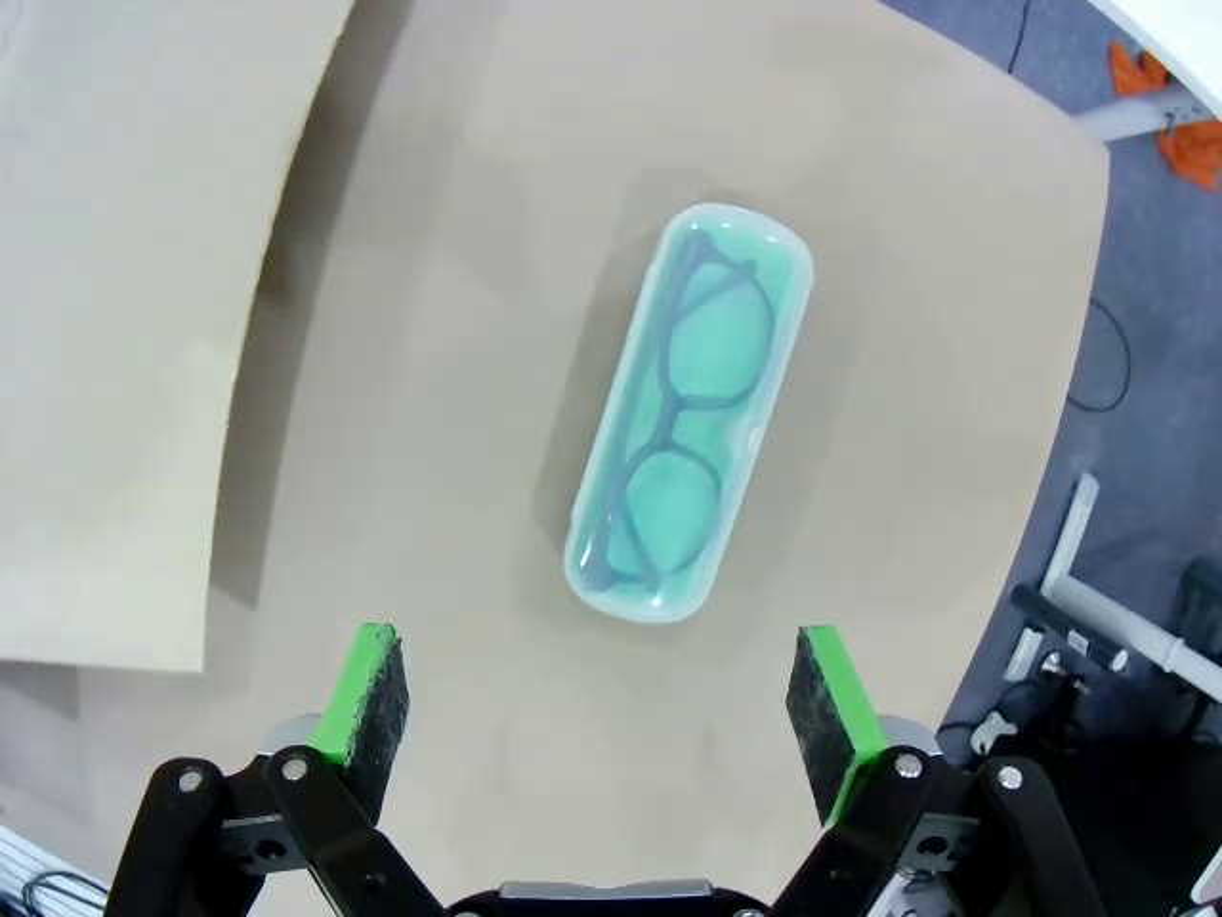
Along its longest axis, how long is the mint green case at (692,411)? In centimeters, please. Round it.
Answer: ~17 cm
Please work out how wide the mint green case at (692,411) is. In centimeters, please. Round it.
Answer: ~6 cm
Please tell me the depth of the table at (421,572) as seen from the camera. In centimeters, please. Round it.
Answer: ~30 cm
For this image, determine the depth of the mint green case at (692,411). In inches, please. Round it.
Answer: ~10 in
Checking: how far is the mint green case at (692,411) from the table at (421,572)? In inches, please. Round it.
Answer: ~5 in
